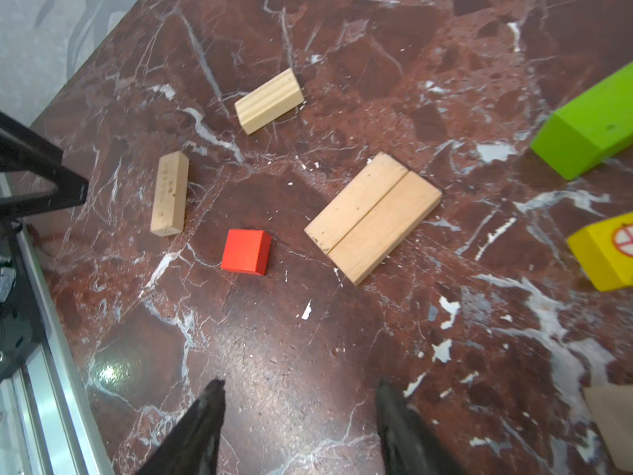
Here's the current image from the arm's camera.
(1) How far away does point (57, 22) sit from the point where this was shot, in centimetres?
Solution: It's 41 centimetres away.
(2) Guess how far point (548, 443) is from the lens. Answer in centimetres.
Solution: Looks like 14 centimetres.
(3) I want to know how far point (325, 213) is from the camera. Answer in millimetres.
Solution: It's about 188 millimetres away.
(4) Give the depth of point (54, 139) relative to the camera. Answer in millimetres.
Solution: Roughly 355 millimetres from the viewpoint.
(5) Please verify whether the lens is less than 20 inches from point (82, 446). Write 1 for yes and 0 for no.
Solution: 1
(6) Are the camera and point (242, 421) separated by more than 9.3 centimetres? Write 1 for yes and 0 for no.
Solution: 1
